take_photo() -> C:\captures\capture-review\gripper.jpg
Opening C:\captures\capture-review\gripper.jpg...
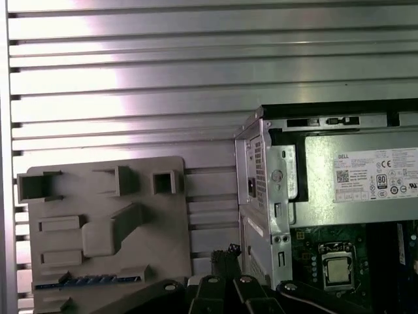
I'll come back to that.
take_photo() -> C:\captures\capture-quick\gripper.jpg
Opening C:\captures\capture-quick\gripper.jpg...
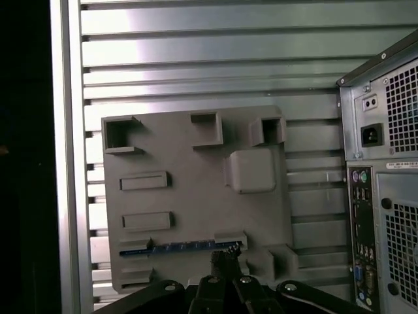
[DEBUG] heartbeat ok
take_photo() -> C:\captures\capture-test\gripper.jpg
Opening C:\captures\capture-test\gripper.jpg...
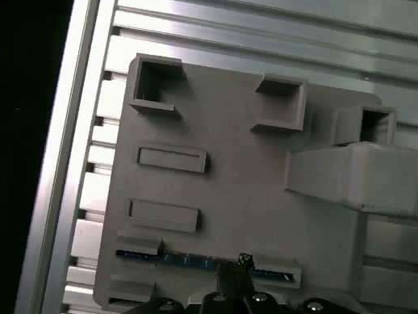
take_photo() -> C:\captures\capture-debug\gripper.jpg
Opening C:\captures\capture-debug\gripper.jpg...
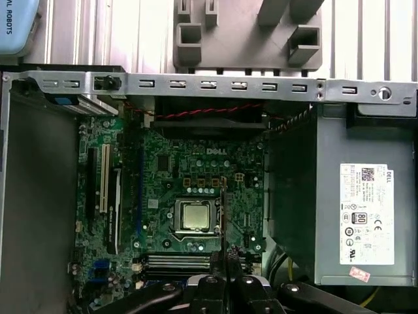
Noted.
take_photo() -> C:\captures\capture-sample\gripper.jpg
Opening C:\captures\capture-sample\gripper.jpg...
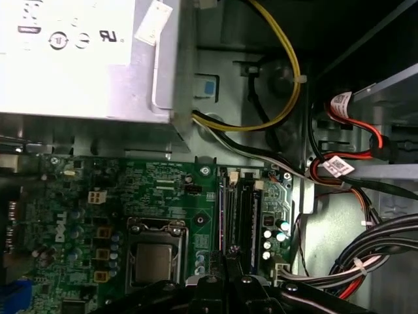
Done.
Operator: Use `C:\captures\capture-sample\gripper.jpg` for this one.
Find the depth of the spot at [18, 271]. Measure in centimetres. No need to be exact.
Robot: 22cm
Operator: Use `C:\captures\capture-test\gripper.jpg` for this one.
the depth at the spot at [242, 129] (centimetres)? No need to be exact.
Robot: 26cm
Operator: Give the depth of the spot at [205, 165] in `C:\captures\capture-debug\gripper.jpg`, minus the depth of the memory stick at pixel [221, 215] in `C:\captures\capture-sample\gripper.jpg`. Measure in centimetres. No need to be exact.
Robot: 11cm
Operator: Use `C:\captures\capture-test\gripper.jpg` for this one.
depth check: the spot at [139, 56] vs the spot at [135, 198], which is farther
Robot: the spot at [135, 198]
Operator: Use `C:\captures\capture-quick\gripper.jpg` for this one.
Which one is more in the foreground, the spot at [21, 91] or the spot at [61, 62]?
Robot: the spot at [61, 62]
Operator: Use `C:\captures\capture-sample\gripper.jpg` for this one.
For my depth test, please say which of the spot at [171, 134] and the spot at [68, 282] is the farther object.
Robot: the spot at [68, 282]
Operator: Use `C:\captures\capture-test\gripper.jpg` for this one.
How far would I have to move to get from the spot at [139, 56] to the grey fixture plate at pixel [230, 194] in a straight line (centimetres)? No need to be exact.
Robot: 13cm
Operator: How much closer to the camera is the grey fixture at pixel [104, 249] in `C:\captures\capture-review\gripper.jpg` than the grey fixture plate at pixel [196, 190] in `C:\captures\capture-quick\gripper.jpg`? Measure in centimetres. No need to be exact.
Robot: 9cm
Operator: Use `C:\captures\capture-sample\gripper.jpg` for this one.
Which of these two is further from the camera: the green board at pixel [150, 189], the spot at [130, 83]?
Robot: the green board at pixel [150, 189]
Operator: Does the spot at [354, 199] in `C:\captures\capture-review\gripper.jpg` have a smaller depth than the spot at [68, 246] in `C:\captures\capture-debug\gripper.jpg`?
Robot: yes
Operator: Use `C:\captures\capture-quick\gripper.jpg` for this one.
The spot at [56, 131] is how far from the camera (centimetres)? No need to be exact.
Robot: 31cm
